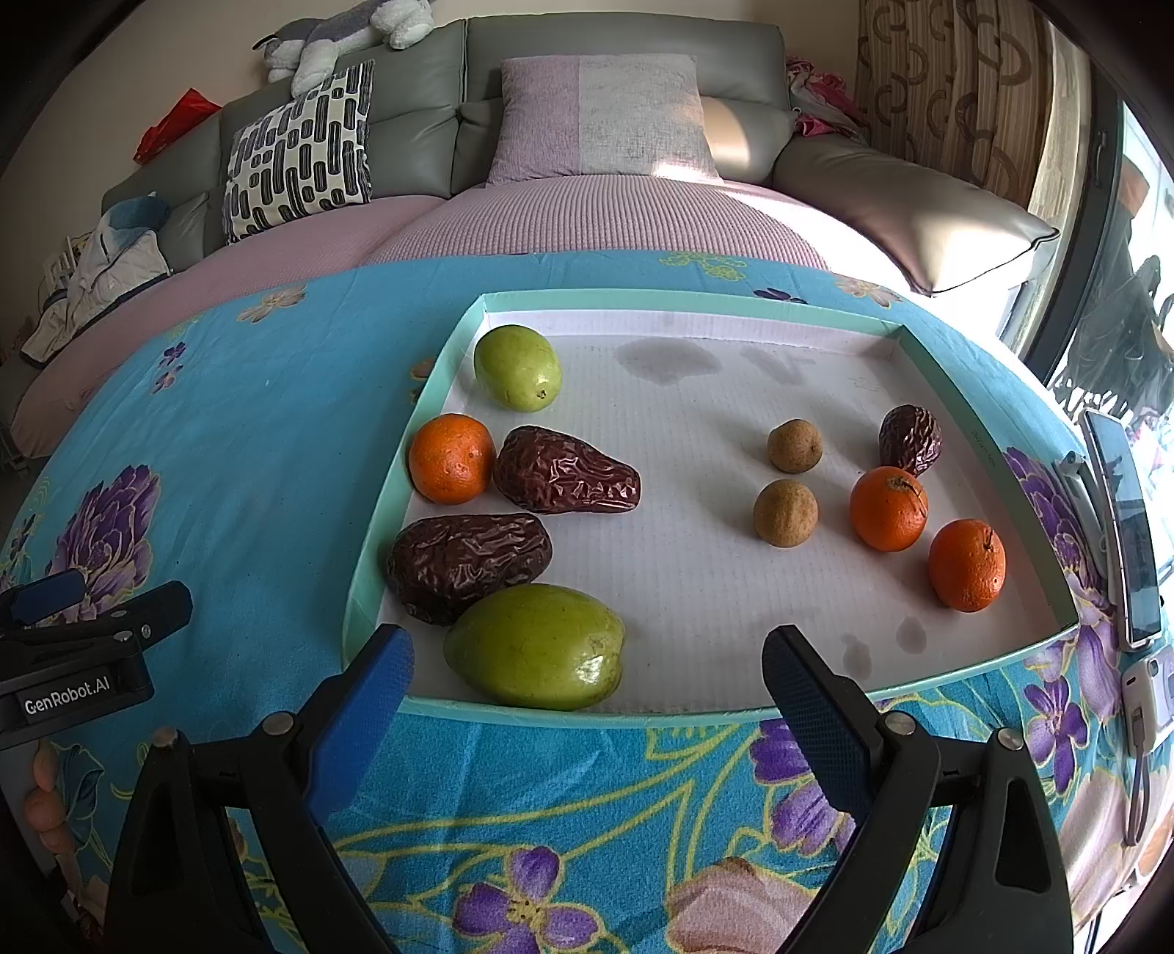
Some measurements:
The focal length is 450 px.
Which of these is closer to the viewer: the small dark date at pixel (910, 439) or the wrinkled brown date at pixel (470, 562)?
The wrinkled brown date
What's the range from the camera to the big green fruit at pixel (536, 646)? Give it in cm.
11.2 centimeters
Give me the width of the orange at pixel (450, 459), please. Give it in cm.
3.4 centimeters
